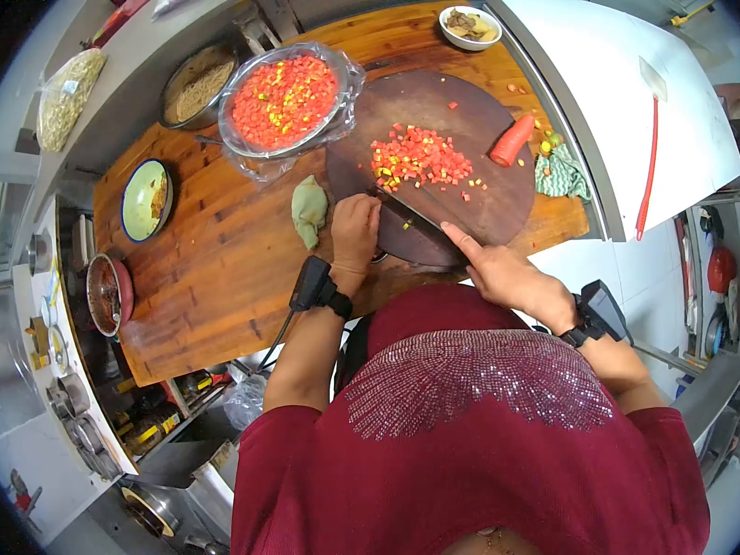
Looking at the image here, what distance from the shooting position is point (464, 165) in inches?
15.67

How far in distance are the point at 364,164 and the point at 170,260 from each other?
461 millimetres

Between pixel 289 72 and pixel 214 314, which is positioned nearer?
pixel 289 72

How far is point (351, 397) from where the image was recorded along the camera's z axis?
0.640 feet

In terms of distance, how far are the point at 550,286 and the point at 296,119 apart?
17.06 inches

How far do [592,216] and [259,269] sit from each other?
0.666 metres

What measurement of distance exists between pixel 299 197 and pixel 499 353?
38.0 centimetres

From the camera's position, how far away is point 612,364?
21.7 centimetres

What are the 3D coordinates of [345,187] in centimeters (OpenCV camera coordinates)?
(-3.9, -14.2, 43.3)

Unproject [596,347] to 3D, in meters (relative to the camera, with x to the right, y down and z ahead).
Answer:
(0.246, 0.075, 0.231)

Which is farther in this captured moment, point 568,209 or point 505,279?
point 568,209

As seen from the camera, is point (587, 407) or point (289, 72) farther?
point (289, 72)

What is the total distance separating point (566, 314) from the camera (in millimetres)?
252

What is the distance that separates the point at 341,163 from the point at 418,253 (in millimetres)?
190

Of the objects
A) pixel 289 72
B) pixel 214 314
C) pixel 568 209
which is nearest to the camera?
pixel 289 72

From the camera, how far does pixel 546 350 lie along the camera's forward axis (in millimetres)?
187

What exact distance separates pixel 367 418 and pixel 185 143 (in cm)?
65.8

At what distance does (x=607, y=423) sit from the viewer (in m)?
0.126

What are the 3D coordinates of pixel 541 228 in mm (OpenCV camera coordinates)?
(313, -92, 449)

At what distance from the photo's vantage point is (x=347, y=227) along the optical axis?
1.257ft

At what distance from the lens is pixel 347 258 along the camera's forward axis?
0.393m

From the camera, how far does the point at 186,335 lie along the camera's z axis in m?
0.524

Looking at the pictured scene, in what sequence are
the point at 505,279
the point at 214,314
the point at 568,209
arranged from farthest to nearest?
1. the point at 214,314
2. the point at 568,209
3. the point at 505,279
